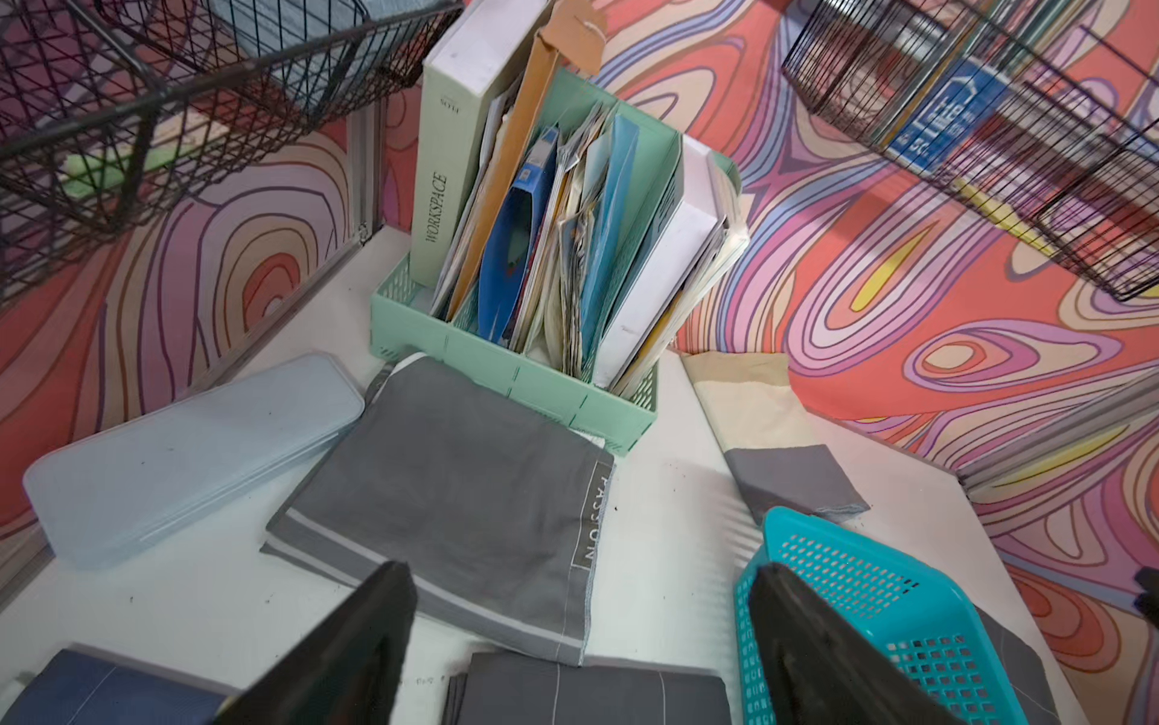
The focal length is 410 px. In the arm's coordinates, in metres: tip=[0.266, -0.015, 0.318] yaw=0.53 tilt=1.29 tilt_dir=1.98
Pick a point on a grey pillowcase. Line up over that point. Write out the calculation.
Grey pillowcase: at (452, 496)
Where the gripper would land: below the picture
Gap right in the picture ~ -0.018 m
Gap up in the picture ~ 0.163 m
Picture right, in the arm's axes = (cos(yaw), sin(yaw)) = (cos(0.53), sin(0.53)) = (0.863, 0.506)
Picture up, in the arm's axes = (-sin(yaw), cos(yaw)) = (-0.506, 0.863)
Move = gap right * picture right + gap up * picture up = -0.018 * (0.863, 0.506) + 0.163 * (-0.506, 0.863) = (-0.098, 0.132) m
Target = tip + move = (0.266, -0.015) + (-0.098, 0.132) = (0.168, 0.117) m
Distance to move = sqrt((-0.098)**2 + 0.132**2) = 0.164 m
Lined up to begin with (within 0.02 m)? 0.164 >= 0.02, so no
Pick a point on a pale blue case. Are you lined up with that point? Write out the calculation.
Pale blue case: at (188, 453)
Where the gripper would land: below the picture
Gap right in the picture ~ -0.223 m
Gap up in the picture ~ 0.144 m
Picture right, in the arm's axes = (cos(yaw), sin(yaw)) = (cos(0.53), sin(0.53)) = (0.863, 0.506)
Picture up, in the arm's axes = (-sin(yaw), cos(yaw)) = (-0.506, 0.863)
Move = gap right * picture right + gap up * picture up = -0.223 * (0.863, 0.506) + 0.144 * (-0.506, 0.863) = (-0.265, 0.011) m
Target = tip + move = (0.266, -0.015) + (-0.265, 0.011) = (0.001, -0.004) m
Distance to move = sqrt((-0.265)**2 + 0.011**2) = 0.265 m
Lined up (within 0.02 m)? 0.265 >= 0.02, so no
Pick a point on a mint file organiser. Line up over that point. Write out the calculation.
Mint file organiser: at (547, 382)
Where the gripper would land: below the picture
Gap right in the picture ~ 0.050 m
Gap up in the picture ~ 0.266 m
Picture right, in the arm's axes = (cos(yaw), sin(yaw)) = (cos(0.53), sin(0.53)) = (0.863, 0.506)
Picture up, in the arm's axes = (-sin(yaw), cos(yaw)) = (-0.506, 0.863)
Move = gap right * picture right + gap up * picture up = 0.050 * (0.863, 0.506) + 0.266 * (-0.506, 0.863) = (-0.091, 0.255) m
Target = tip + move = (0.266, -0.015) + (-0.091, 0.255) = (0.175, 0.240) m
Distance to move = sqrt((-0.091)**2 + 0.255**2) = 0.271 m
Lined up to begin with (within 0.02 m)? 0.271 >= 0.02, so no
